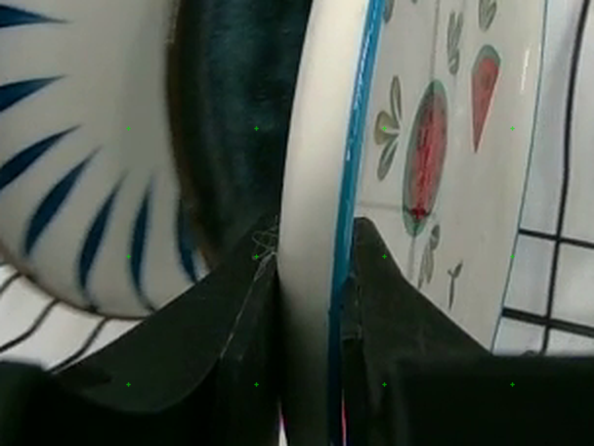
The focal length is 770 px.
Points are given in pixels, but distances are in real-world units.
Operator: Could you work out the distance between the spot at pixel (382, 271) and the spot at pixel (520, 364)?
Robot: 77mm.
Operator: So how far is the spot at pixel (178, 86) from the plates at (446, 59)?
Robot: 73mm.
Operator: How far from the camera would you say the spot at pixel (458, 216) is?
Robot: 230mm.
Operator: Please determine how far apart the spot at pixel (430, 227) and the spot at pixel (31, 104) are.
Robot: 123mm.
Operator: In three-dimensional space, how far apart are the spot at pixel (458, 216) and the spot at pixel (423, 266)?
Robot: 29mm.
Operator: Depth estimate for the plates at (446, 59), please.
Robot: 193mm.
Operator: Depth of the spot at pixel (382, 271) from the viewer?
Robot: 111mm.
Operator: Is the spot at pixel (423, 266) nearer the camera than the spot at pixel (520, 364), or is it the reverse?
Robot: The spot at pixel (520, 364).
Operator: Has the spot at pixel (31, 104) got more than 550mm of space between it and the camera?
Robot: No.
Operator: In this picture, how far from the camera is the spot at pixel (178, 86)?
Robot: 211mm.
